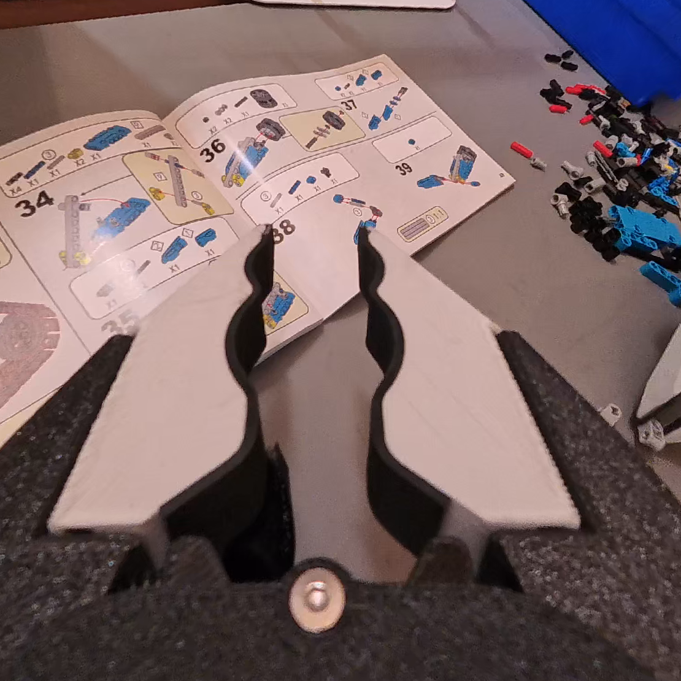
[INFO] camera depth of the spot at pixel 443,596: 5.6 cm
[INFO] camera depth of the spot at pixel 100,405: 7.9 cm
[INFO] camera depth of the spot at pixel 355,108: 28.5 cm
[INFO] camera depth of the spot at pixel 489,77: 36.7 cm
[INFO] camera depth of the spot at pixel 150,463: 7.2 cm
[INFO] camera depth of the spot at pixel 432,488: 7.0 cm
